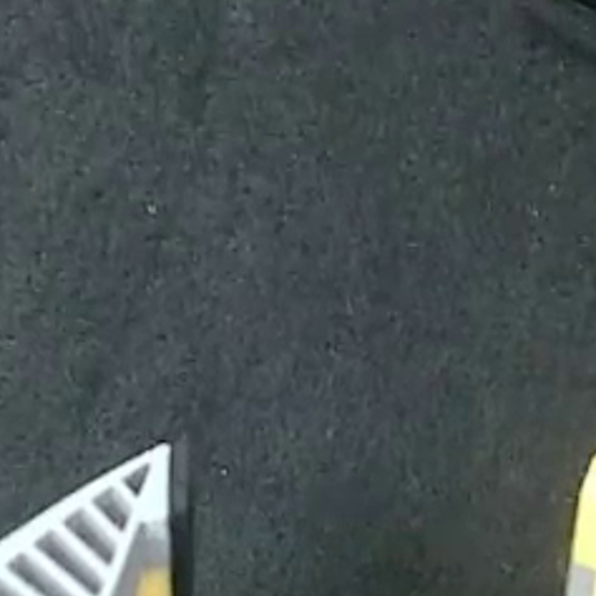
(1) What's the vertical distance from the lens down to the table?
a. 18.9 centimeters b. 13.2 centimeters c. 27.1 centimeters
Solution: a
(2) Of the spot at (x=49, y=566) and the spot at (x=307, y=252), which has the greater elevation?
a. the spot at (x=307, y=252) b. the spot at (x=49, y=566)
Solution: b
